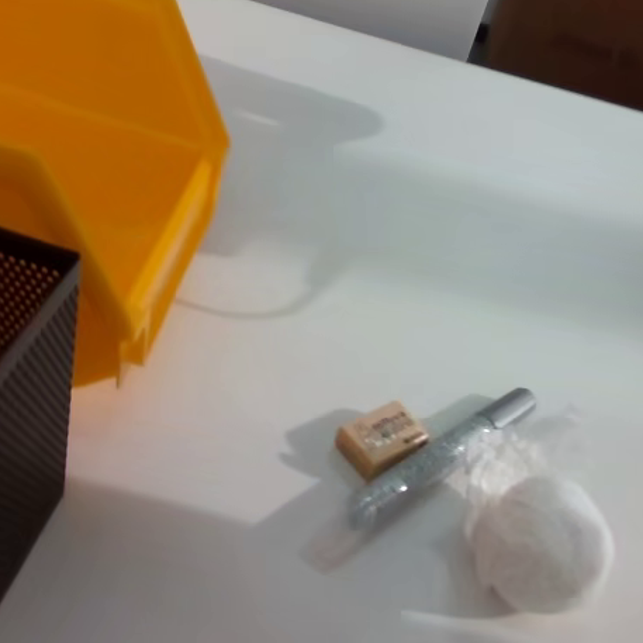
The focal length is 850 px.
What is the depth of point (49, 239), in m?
0.264
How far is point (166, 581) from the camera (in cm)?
28.9
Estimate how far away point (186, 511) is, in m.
0.311
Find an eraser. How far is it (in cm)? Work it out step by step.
Pixel: (382, 438)
Edges: (366, 416), (396, 461)
Apparent span = sqrt((396 - 366)^2 + (461 - 416)^2) = 54 px
True span: about 2.2 cm
Distance from the camera = focal length * true span / apparent span = 850 * 2.2 / 54 = 34.6 cm
